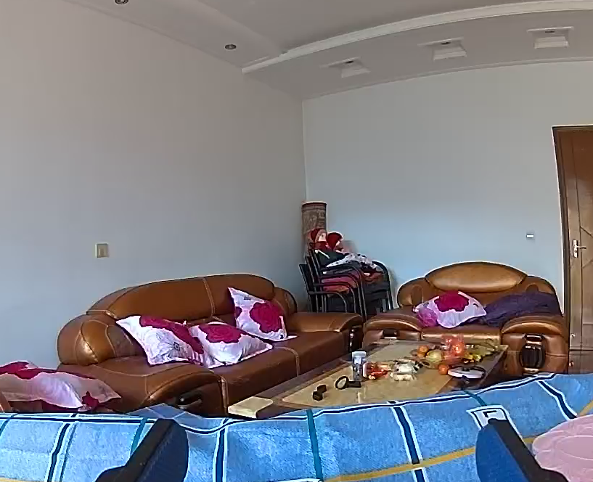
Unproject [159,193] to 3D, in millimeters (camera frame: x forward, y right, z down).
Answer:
(3227, -1024, -373)

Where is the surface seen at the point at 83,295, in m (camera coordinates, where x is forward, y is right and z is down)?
(2.599, -1.357, 0.309)

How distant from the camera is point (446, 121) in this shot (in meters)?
4.26

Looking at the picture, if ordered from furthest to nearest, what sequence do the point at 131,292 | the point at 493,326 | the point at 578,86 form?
the point at 578,86
the point at 493,326
the point at 131,292

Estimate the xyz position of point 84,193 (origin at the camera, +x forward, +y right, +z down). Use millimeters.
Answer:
(2682, -1382, -345)

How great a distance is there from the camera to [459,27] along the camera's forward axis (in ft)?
10.92

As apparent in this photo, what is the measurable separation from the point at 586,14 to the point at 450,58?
1450 millimetres

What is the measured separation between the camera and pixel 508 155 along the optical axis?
12.959 feet

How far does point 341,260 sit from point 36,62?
3.10 metres

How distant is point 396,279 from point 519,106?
7.153 ft

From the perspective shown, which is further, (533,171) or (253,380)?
(533,171)

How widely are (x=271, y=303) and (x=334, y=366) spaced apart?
145.7cm

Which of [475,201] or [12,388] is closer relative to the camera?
[12,388]

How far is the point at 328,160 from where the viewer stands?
15.959ft

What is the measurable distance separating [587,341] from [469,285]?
1365 millimetres

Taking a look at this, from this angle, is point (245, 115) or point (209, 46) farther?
point (245, 115)

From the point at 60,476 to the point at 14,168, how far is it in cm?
251.8

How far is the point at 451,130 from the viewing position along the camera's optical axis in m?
4.24

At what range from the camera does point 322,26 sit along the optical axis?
3.59 m

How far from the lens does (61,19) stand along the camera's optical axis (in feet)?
8.24

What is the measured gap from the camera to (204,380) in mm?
2104

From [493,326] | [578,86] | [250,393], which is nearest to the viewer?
[250,393]

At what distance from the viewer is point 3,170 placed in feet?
7.16
